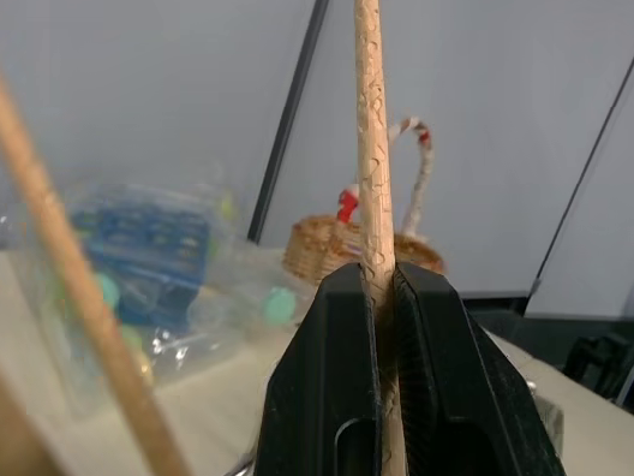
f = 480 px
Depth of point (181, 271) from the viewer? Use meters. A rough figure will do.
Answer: 0.42 m, roughly.
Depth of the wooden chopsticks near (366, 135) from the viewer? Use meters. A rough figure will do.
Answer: 0.10 m, roughly.
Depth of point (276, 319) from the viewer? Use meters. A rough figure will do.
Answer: 0.42 m, roughly.
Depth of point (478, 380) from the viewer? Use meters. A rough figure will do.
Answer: 0.06 m, roughly.
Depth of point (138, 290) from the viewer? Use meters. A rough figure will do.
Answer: 0.37 m, roughly.
